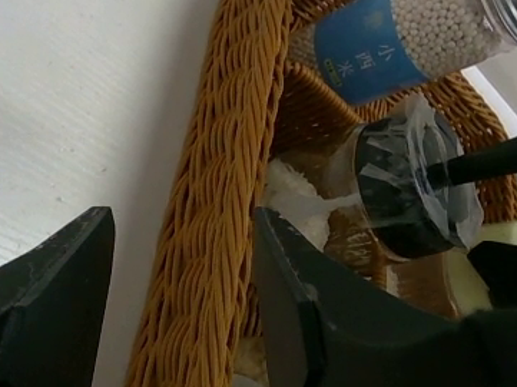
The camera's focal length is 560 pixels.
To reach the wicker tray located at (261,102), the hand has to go right.
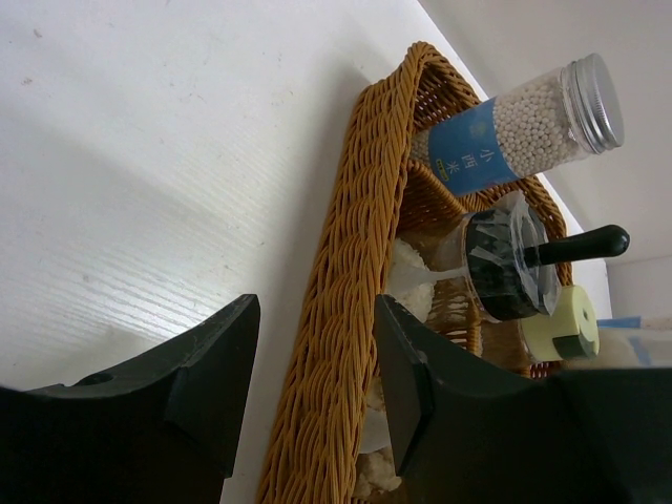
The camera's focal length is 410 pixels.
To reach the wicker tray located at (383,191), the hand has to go right.
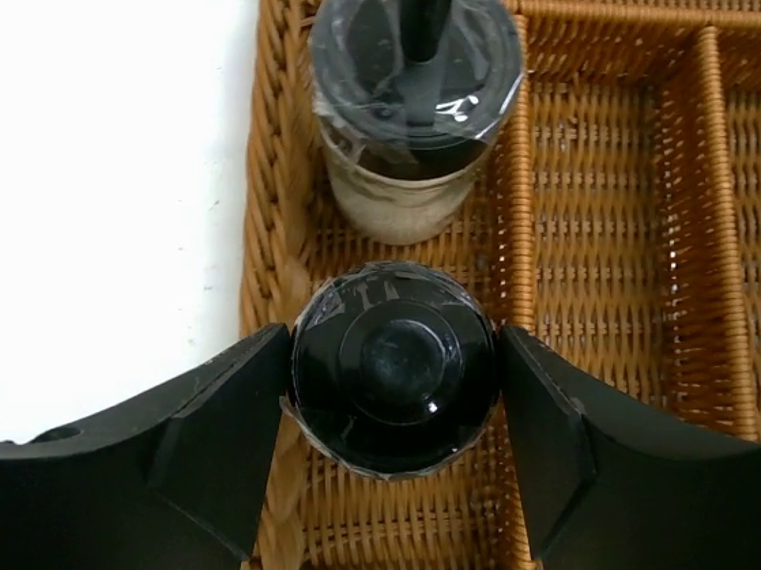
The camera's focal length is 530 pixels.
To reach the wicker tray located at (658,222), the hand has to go right.
